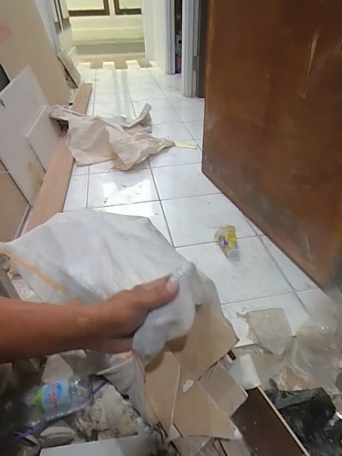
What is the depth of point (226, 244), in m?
0.90
